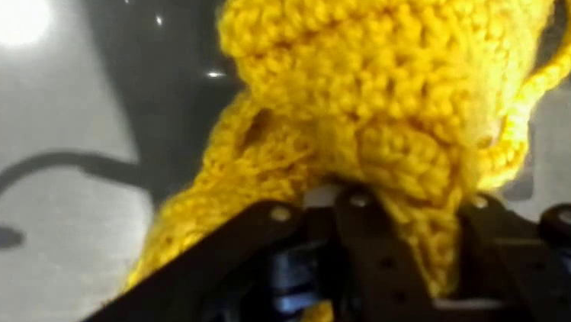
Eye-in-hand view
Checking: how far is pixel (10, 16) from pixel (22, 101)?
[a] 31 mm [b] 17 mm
a
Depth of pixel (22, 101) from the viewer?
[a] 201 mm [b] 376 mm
a
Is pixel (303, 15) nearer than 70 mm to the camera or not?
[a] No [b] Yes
a
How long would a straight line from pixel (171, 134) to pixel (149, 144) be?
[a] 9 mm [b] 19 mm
a
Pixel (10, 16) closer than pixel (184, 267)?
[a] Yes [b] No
b
